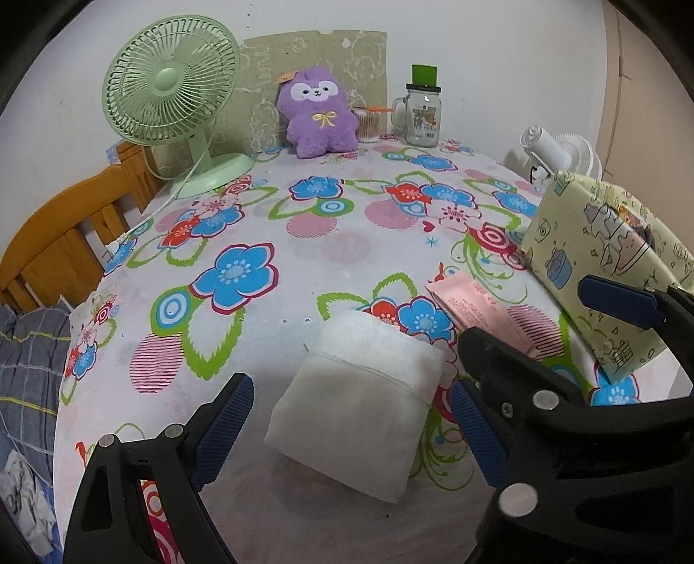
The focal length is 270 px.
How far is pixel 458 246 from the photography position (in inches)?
9.42

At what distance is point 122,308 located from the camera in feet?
0.662

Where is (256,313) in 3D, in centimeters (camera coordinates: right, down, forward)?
(-7.0, 0.8, 19.2)

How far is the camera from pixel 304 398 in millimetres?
124

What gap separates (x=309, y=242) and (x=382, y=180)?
0.566 feet

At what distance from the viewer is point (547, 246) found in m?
0.181

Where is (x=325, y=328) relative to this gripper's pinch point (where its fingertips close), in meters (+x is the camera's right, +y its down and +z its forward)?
(-0.013, -0.021, 0.019)

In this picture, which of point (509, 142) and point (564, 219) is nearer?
point (564, 219)

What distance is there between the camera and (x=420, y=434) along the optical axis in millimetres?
120

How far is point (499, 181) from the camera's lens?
364 mm

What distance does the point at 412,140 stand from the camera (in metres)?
0.469

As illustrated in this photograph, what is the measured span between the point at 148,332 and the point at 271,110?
0.524 metres

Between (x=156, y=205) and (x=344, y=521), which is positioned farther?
(x=156, y=205)

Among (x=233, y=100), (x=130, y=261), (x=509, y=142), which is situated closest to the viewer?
(x=130, y=261)

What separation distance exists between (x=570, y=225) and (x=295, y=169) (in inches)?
15.65

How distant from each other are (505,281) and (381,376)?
15.2 centimetres

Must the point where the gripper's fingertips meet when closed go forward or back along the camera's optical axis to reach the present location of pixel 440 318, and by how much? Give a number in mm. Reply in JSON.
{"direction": "forward", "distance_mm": 53}

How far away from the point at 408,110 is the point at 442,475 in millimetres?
578

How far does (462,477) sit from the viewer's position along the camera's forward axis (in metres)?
0.111

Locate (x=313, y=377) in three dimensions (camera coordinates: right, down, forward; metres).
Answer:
(-0.018, 0.037, 0.130)

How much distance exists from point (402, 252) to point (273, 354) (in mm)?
141

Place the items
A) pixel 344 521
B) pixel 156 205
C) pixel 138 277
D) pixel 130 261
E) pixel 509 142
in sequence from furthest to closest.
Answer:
pixel 509 142
pixel 156 205
pixel 130 261
pixel 138 277
pixel 344 521

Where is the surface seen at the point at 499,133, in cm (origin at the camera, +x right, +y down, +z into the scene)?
(46.9, -53.4, 61.8)

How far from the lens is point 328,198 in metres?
0.314

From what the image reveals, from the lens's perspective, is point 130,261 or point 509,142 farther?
point 509,142

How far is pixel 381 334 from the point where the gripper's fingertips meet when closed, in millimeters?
29

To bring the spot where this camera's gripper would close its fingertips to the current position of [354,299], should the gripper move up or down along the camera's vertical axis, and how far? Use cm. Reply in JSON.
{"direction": "up", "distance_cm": 3.8}
